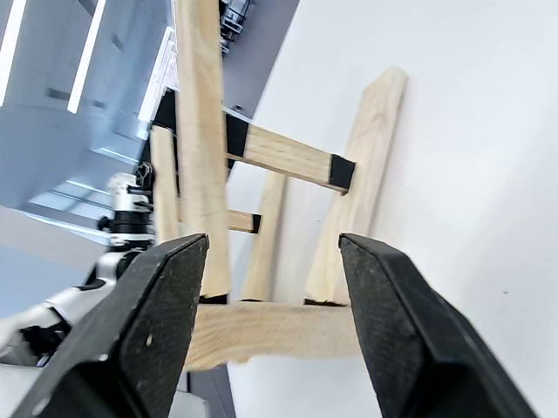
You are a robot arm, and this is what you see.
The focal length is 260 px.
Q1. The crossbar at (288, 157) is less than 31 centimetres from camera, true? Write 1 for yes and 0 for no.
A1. 1

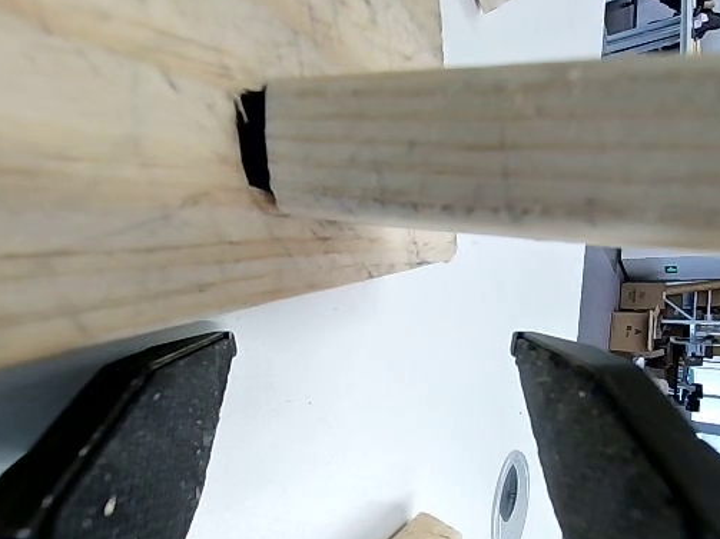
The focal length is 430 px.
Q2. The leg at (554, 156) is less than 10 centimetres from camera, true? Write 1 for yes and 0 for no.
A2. 1

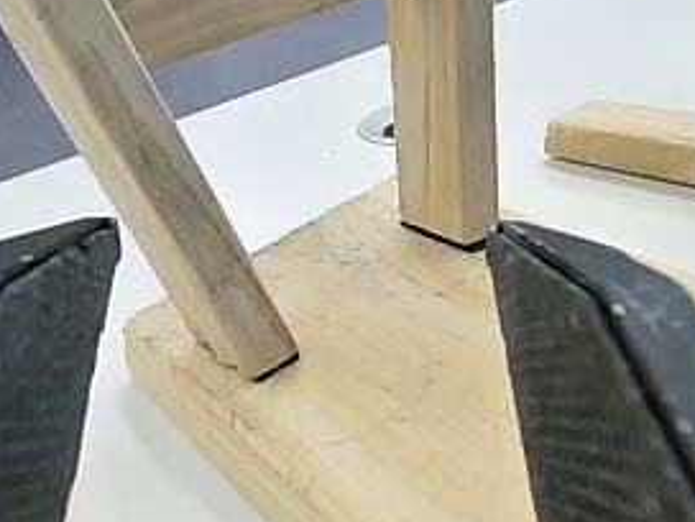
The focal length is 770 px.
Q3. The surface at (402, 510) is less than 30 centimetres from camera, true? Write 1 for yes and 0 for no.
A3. 1

